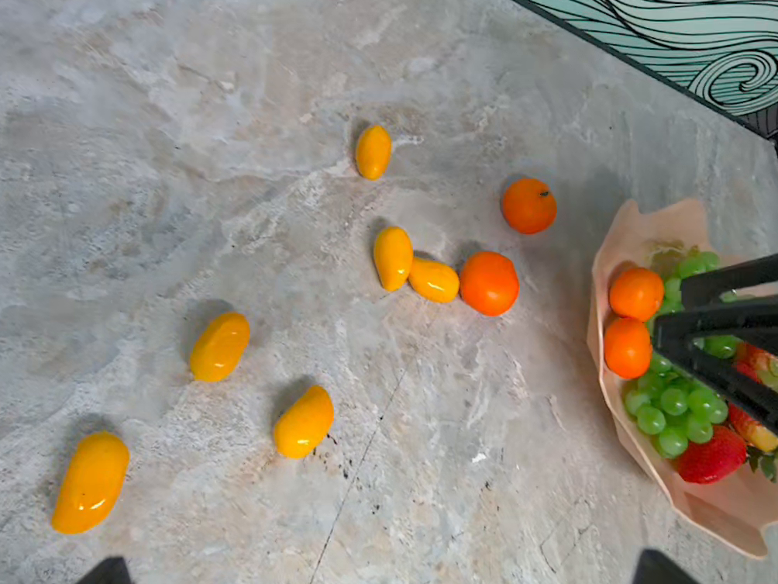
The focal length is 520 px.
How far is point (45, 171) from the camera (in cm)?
27.0
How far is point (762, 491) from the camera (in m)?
0.385
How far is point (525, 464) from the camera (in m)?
0.354
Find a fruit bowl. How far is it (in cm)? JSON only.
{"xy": [745, 503], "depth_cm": 38.0}
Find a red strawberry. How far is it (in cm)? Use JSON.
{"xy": [714, 457], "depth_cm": 37.0}
